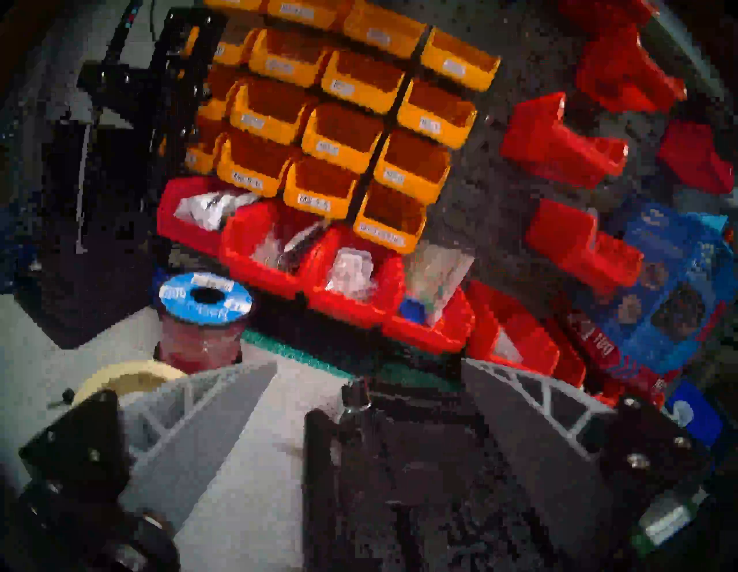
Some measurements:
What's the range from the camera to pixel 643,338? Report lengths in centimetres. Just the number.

31

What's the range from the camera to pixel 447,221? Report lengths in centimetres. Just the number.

46

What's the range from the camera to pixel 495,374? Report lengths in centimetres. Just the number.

9

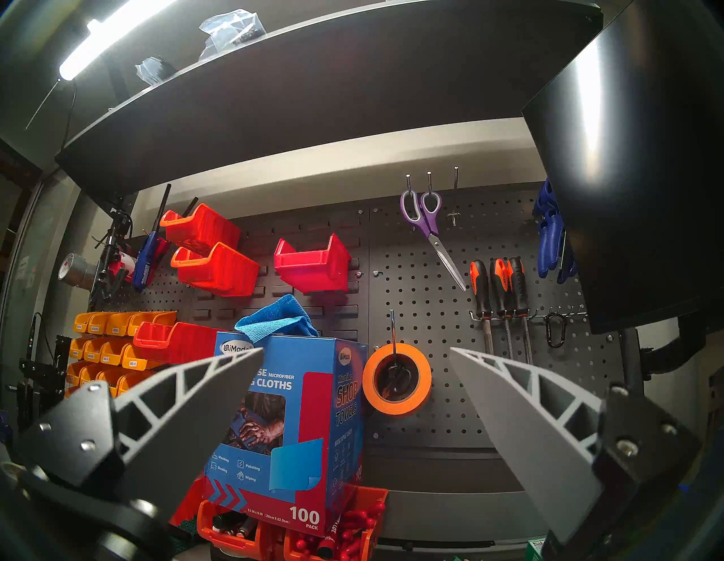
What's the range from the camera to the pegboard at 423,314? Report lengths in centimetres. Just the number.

52

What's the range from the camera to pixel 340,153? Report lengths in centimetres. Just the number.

85

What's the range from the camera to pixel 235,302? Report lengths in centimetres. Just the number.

63

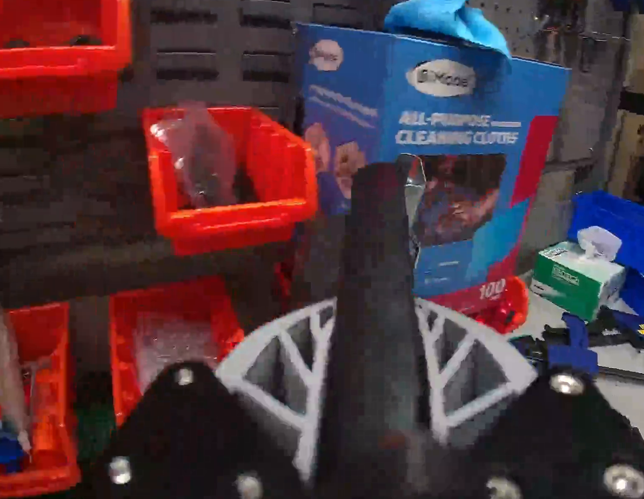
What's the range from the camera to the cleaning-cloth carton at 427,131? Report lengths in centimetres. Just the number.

25

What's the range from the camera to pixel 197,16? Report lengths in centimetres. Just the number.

34

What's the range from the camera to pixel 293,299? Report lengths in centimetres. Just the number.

42

